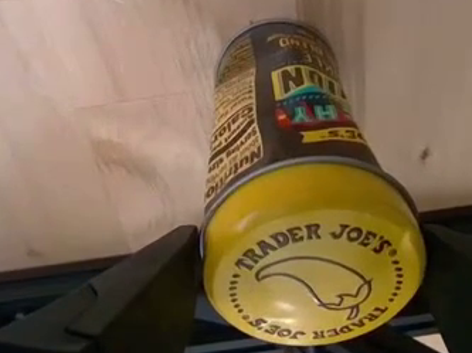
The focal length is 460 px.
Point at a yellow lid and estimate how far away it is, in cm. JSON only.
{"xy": [315, 245], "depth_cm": 8.7}
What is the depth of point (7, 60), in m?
0.17
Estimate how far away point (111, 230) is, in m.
0.22
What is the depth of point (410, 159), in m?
0.21
